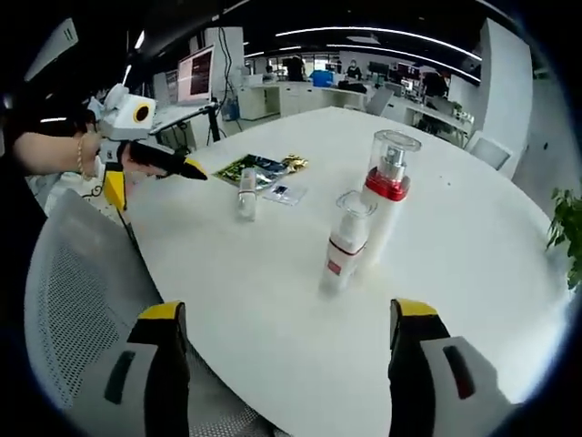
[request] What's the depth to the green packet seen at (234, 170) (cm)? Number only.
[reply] 43.4
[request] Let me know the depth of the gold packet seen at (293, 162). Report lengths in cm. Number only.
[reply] 43.3
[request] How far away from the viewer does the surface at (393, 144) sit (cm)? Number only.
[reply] 12.5
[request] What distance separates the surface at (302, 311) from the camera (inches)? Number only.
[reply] 7.8
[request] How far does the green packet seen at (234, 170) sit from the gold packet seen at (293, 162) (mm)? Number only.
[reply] 141
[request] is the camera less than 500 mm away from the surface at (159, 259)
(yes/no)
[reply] Yes.
